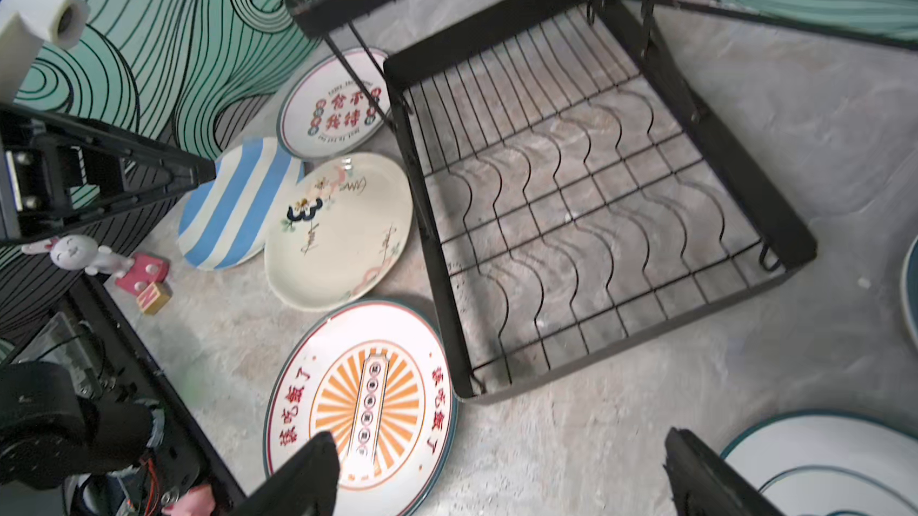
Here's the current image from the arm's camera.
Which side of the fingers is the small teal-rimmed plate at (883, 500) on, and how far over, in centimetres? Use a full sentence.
To be in line with the small teal-rimmed plate at (883, 500), the fingertips should slide 26.2 cm right.

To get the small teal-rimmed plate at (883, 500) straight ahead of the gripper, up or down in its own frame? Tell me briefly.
It's down in the gripper's frame.

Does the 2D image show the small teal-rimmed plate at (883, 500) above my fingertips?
No.

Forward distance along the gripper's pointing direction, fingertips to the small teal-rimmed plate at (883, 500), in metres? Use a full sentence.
The approach-axis offset between the TCP and the small teal-rimmed plate at (883, 500) is 0.082 m.

